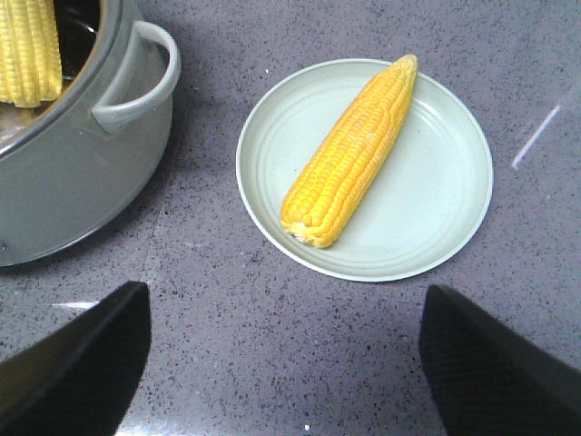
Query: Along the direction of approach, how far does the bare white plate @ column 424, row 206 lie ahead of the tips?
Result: Approx. 224 mm
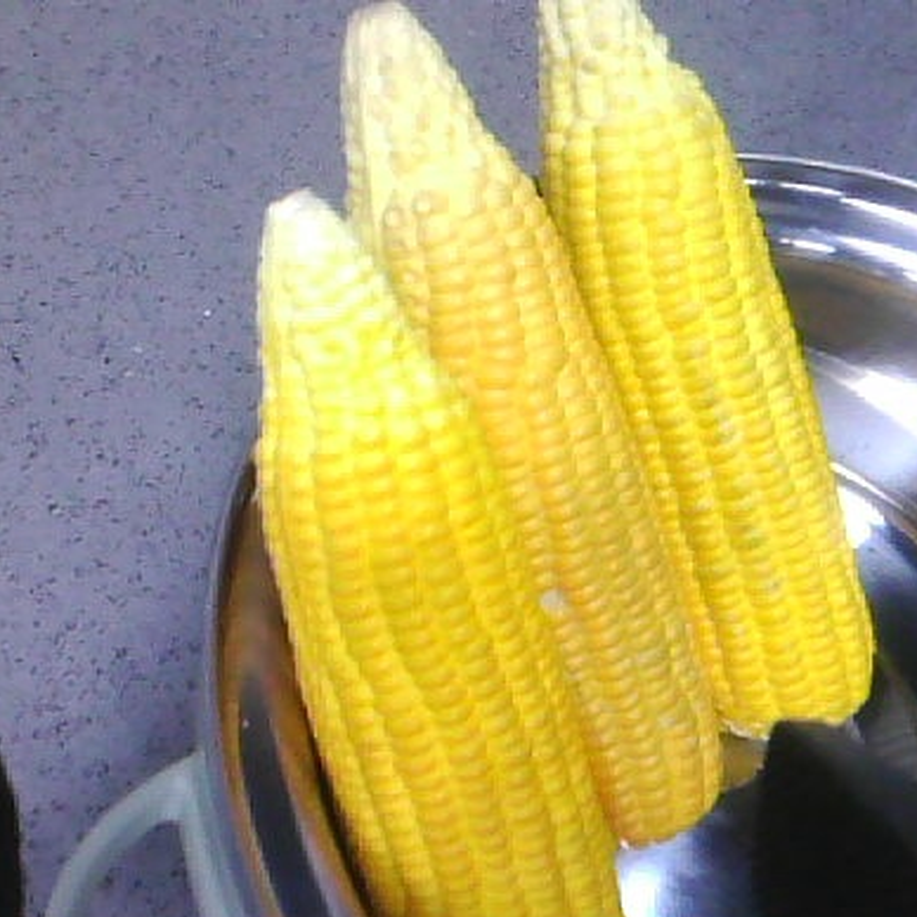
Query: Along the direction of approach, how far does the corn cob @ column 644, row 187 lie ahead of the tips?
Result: Approx. 136 mm
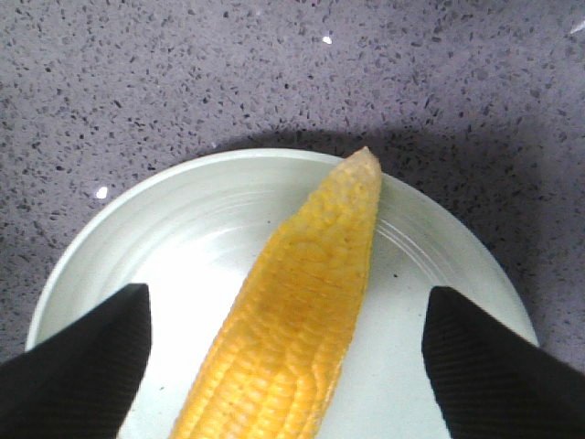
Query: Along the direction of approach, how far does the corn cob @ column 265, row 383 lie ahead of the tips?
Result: Approx. 12 mm
